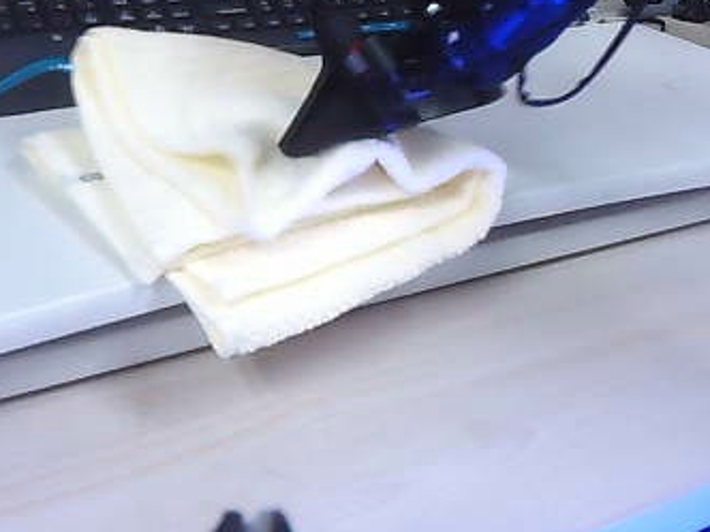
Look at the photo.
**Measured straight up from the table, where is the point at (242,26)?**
~2cm

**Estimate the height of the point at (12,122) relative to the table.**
~0cm

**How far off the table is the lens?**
~22cm

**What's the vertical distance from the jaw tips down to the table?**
~14cm

